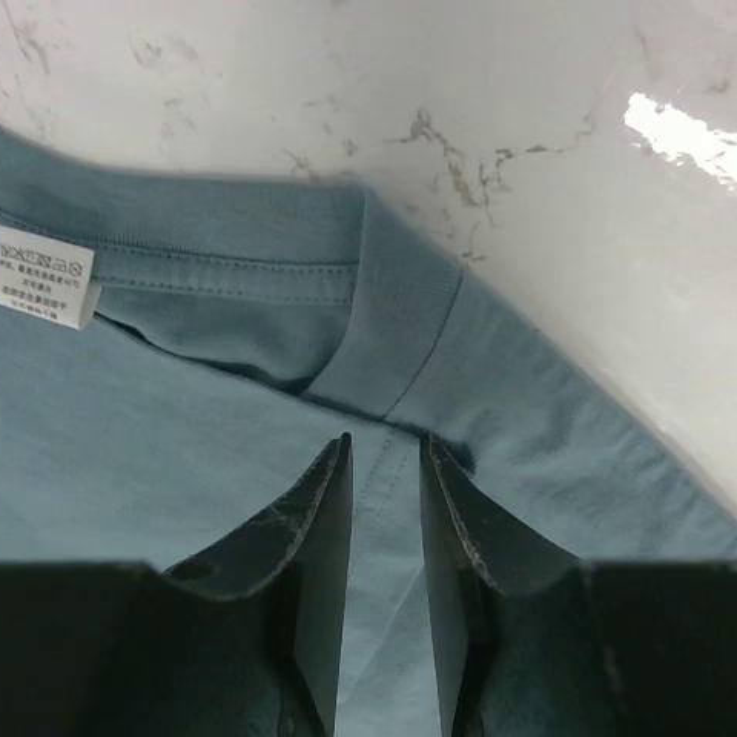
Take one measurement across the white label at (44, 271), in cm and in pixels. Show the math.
Physical span: about 1.9 cm
Endpoints: (33, 314), (53, 240)
Apparent span = sqrt((53 - 33)^2 + (314 - 240)^2) = 77 px
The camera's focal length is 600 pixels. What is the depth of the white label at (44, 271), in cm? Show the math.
Distance from the camera = focal length * physical span / apparent span = 600 * 1.9 / 77 = 14.8 cm
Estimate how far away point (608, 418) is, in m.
0.148
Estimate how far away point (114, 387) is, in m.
0.175
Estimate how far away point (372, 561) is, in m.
0.179
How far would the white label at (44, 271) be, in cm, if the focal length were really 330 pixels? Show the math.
Distance from the camera = focal length * physical span / apparent span = 330 * 1.9 / 77 = 8.1 cm
